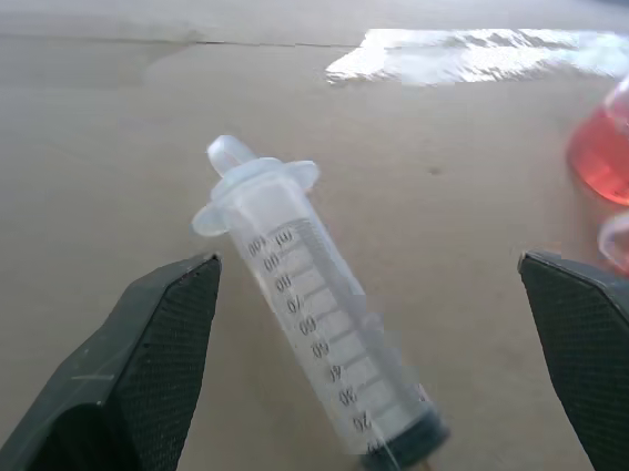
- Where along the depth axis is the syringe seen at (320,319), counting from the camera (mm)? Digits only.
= 138
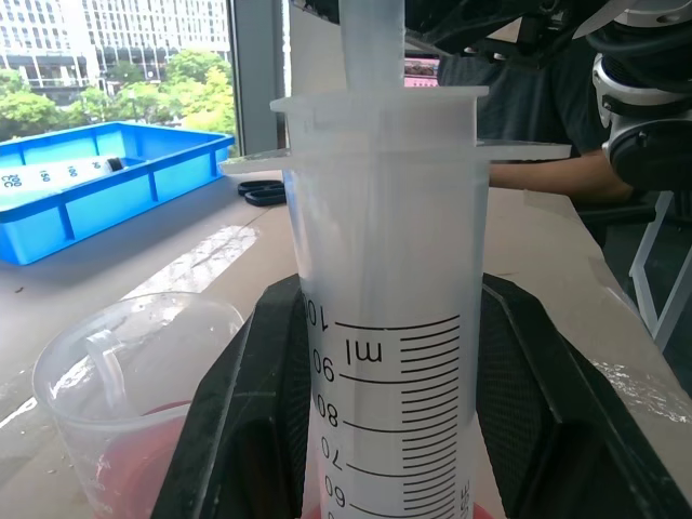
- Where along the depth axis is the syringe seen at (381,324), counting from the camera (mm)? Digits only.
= 75
